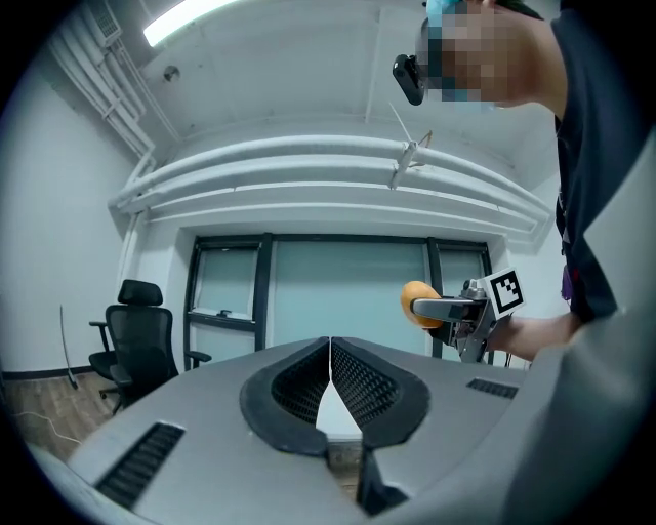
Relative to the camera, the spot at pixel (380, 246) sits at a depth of 1.57 m.
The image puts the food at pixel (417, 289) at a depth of 0.23 m.
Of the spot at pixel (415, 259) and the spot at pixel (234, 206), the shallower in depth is the spot at pixel (234, 206).
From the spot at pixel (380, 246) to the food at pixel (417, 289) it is 1.41 m.
